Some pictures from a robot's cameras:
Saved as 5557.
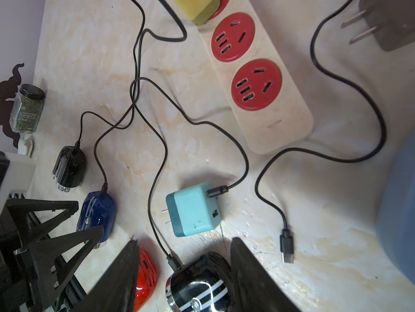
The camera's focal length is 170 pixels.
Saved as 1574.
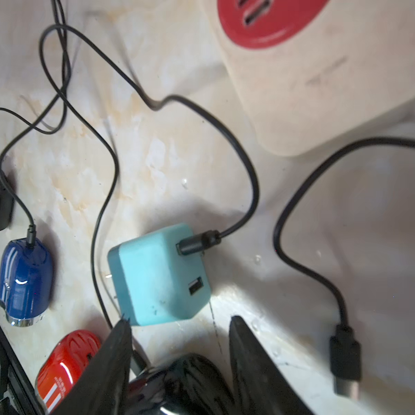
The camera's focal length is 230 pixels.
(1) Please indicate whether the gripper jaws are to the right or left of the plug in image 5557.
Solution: left
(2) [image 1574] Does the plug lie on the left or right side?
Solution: right
